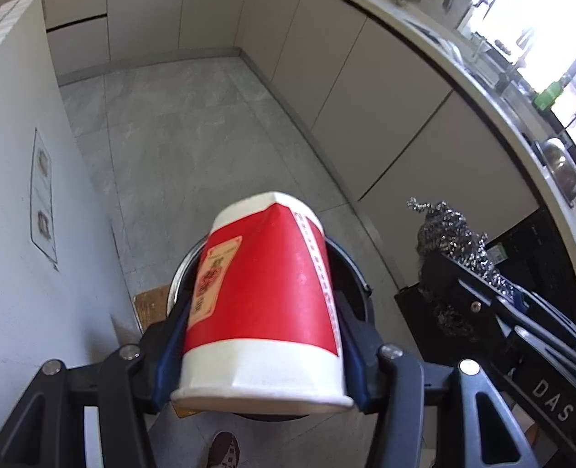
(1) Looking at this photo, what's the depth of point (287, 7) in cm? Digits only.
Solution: 106
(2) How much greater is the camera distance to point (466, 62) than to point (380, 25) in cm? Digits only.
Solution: 12
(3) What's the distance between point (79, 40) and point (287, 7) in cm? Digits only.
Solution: 116
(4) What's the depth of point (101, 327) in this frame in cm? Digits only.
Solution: 37
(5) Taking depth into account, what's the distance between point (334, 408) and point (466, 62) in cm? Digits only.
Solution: 138
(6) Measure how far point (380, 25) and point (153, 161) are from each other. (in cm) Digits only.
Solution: 108
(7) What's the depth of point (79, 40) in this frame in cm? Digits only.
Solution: 92
